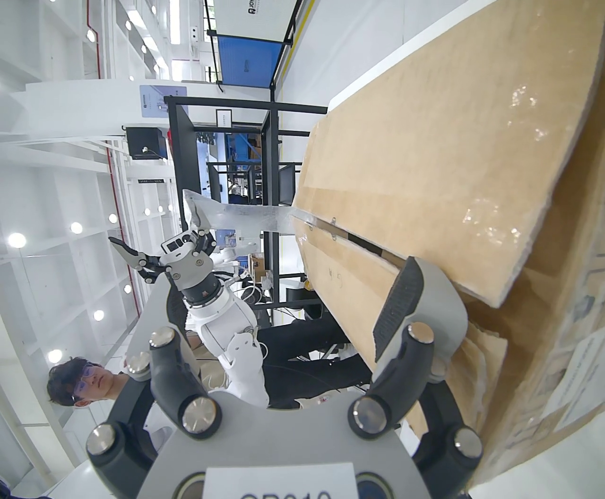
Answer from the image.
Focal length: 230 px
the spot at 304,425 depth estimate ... 2.4 in.
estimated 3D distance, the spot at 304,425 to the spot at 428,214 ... 3.6 in.
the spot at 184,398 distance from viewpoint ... 2.4 in.
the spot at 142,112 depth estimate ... 115.4 in.
